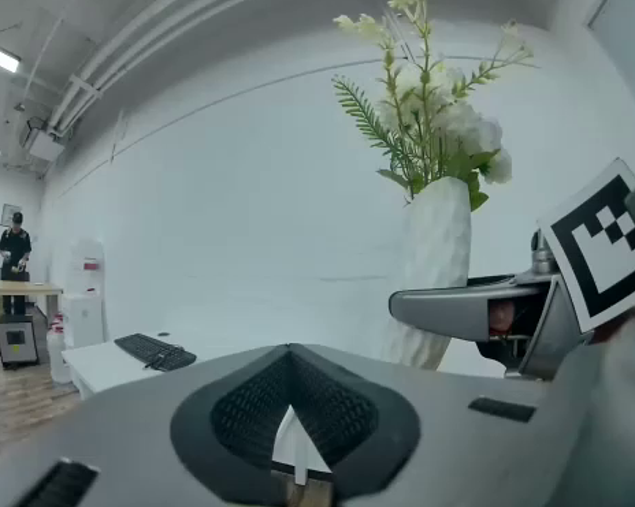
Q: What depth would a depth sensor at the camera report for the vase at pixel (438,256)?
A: 170 mm
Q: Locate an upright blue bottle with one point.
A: I can't spot any upright blue bottle.
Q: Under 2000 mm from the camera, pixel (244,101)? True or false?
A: true
